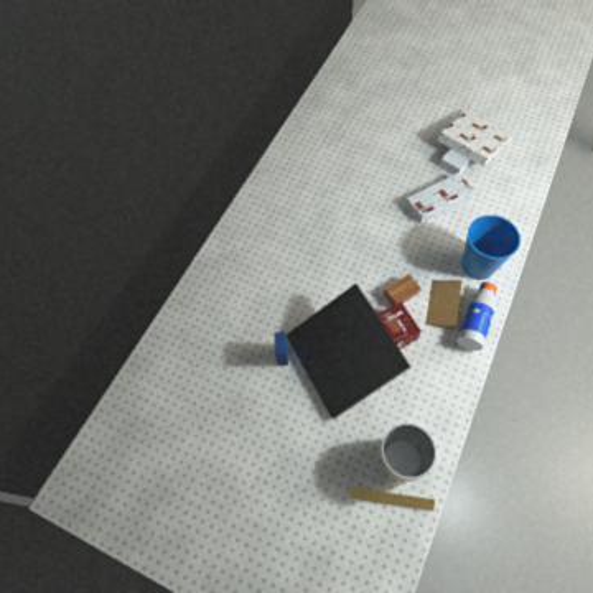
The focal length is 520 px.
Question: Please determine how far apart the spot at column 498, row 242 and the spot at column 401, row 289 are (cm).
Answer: 19.5 centimeters

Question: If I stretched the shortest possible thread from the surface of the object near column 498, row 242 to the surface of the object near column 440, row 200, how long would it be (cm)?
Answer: 9.3 centimeters

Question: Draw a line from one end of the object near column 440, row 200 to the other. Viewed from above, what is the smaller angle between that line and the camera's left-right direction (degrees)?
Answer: 29 degrees

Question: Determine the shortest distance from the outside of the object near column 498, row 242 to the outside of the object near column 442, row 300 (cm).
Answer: 2.4 centimeters

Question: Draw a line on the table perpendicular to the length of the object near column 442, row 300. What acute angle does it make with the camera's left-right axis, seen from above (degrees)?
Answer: 19 degrees

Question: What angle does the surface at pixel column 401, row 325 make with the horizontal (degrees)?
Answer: 0 degrees

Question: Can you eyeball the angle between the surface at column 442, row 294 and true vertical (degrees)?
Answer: 66 degrees

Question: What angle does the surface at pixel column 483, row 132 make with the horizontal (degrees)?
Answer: 13 degrees

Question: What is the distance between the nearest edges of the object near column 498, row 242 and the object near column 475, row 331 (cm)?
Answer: 1.6 centimeters

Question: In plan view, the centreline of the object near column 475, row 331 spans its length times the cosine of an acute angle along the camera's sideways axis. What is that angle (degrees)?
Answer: 65 degrees

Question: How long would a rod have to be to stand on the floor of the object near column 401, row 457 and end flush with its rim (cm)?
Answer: 7.3 centimeters

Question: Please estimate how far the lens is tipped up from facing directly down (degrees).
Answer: 27 degrees

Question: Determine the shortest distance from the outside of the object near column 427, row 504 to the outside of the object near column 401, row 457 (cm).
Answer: 1.9 centimeters

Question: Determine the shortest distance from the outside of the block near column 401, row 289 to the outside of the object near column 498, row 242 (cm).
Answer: 9.3 centimeters

